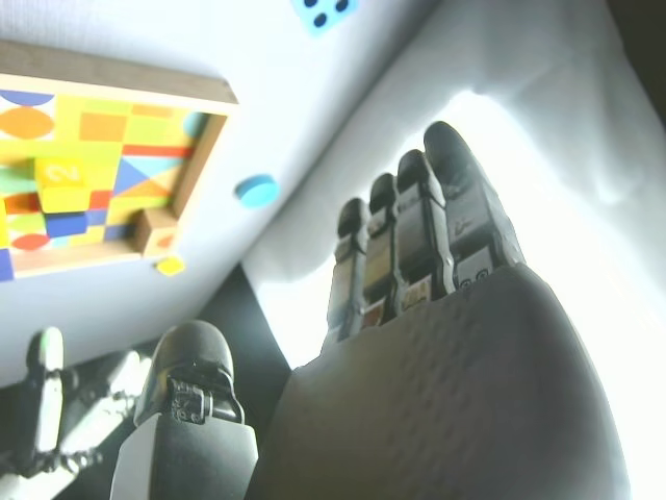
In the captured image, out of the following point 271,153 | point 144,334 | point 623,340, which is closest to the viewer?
point 623,340

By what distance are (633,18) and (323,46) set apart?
0.798 ft

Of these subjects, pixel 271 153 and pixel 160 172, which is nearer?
pixel 160 172

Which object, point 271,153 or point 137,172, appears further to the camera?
point 271,153

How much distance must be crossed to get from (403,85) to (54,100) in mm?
291

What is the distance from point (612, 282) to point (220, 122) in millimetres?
361

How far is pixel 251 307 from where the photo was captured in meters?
0.684

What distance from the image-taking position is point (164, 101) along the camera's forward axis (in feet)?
0.731

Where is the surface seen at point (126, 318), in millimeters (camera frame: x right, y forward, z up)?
(-405, 601, -104)

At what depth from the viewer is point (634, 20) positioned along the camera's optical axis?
0.816 feet

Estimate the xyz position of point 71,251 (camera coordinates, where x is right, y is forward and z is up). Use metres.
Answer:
(-0.284, 0.337, 0.008)

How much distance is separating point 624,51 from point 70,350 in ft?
2.835

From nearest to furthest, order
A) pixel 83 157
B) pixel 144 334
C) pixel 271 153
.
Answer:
1. pixel 83 157
2. pixel 271 153
3. pixel 144 334

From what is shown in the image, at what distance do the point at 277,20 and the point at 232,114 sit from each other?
0.075 meters

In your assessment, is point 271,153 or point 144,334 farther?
point 144,334

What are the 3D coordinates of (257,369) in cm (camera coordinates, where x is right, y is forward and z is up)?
(-20.4, 72.6, -23.5)

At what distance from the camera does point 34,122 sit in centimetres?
21.1

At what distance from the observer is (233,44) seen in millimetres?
246

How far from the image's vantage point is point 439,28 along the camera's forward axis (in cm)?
31.8

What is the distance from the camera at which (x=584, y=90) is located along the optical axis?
264 millimetres

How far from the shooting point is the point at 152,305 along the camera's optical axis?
612mm

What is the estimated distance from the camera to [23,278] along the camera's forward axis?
348 mm

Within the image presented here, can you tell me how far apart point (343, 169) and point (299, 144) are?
0.066 meters
